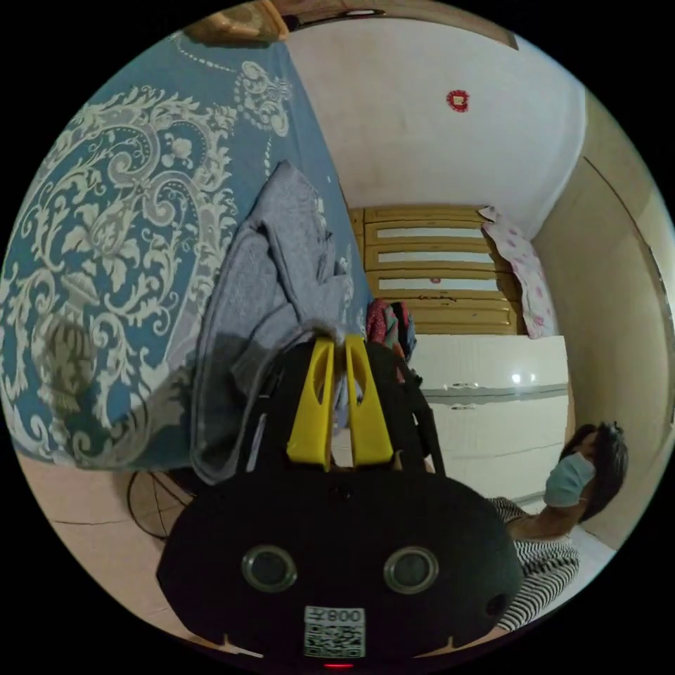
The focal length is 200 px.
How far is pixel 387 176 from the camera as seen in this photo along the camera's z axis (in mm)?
2109

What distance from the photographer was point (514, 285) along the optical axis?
73.87 inches

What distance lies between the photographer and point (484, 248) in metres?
2.101

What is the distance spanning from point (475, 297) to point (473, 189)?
1.723 meters

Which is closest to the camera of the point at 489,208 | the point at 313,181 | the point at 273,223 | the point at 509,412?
the point at 273,223

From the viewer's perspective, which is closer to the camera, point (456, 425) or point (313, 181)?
point (313, 181)

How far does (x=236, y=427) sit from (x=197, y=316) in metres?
0.176

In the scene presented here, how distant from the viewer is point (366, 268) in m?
2.476

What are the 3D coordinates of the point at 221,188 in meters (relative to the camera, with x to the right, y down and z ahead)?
(-0.197, -0.257, 0.229)

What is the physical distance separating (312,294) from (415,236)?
101.55 inches

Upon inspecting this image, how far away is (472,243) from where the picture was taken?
2166mm

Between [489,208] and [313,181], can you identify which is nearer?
[313,181]

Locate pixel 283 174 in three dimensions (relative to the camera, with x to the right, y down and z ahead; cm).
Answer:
(-13.4, -39.3, 34.5)

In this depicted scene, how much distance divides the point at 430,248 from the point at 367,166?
4.633 feet

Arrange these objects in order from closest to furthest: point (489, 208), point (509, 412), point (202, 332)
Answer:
point (202, 332) < point (509, 412) < point (489, 208)

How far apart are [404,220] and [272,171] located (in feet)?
9.200

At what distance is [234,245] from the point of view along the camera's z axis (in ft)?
0.886

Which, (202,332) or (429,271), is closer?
(202,332)

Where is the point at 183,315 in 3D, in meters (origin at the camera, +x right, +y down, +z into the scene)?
(-0.202, -0.036, 0.203)

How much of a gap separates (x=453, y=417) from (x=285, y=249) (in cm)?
204.5

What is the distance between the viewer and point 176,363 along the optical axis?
0.633 ft

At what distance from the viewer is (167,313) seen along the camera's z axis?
181mm

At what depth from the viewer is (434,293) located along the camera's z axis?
2.158m
